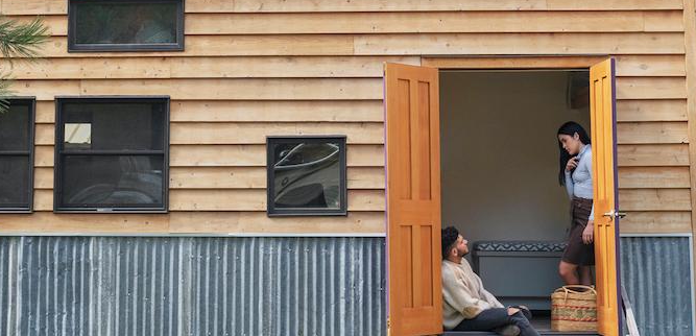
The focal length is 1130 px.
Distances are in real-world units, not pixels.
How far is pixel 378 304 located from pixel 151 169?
1.86 meters

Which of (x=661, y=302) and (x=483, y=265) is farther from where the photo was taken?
(x=483, y=265)

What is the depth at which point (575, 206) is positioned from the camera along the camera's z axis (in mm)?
8396

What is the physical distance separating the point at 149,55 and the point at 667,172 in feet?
12.2

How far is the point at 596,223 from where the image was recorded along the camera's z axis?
793 cm

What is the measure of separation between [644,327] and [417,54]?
244cm

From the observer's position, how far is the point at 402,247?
7.80 m

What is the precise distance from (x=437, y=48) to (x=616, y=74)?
1241 mm

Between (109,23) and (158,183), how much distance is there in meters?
1.23

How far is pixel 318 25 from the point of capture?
26.5 ft

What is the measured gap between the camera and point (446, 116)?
427 inches

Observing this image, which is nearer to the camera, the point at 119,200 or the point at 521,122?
the point at 119,200

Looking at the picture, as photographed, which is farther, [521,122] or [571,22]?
[521,122]

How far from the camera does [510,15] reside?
318 inches

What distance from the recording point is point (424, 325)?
7.85 m

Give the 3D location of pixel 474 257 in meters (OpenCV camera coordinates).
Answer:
(1.15, 0.82, 10.46)

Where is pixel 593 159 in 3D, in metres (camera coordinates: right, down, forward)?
(1.69, -0.06, 7.96)

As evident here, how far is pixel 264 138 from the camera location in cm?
799

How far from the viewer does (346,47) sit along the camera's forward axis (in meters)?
8.07

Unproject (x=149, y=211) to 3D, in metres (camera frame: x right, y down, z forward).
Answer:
(-1.40, 0.31, 7.92)

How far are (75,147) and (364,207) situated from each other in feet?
6.90
